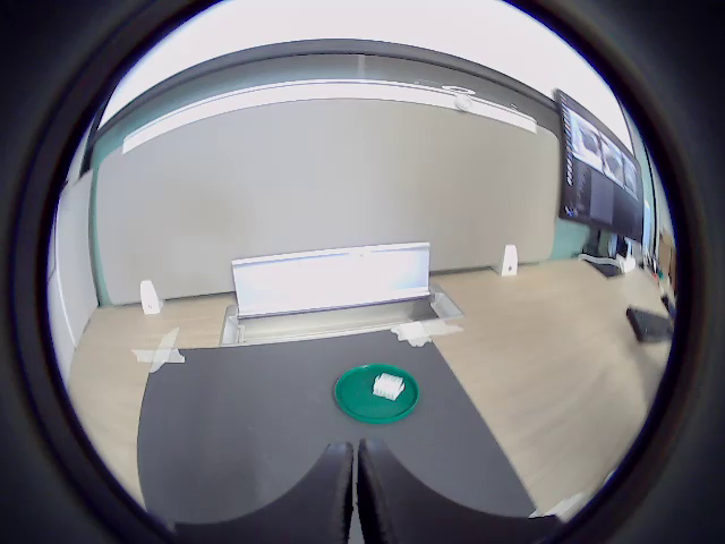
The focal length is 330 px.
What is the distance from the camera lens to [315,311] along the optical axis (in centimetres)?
50.5

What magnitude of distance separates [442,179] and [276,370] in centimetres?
37.0

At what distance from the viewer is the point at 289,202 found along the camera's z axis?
1.453 ft

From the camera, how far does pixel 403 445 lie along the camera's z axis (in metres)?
0.253

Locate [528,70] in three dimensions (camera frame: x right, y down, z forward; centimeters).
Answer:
(35.8, -46.3, 39.9)

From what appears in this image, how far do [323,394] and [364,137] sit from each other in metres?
0.346

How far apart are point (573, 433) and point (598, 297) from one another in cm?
40.2

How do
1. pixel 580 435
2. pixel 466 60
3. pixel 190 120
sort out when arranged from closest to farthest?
pixel 580 435
pixel 190 120
pixel 466 60

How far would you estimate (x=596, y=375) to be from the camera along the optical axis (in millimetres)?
288

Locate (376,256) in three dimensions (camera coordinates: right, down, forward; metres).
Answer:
(0.017, -0.037, 0.501)

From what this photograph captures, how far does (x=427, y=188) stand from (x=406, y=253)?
110 mm

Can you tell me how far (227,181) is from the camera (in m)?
0.404

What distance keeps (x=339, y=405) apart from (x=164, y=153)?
0.439 meters

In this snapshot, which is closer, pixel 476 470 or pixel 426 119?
pixel 476 470

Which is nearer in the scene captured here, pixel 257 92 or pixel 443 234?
pixel 257 92

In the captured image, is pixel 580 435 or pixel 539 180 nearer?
pixel 580 435

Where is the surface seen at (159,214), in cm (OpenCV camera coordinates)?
(-33.4, -10.7, 38.9)

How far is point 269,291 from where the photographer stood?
0.479 m

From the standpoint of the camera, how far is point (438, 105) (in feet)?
1.369

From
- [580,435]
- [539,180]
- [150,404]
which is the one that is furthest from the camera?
[539,180]

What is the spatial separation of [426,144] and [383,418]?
1.271 feet

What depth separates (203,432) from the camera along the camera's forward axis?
0.797 feet

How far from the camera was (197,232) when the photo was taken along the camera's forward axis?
1.393ft
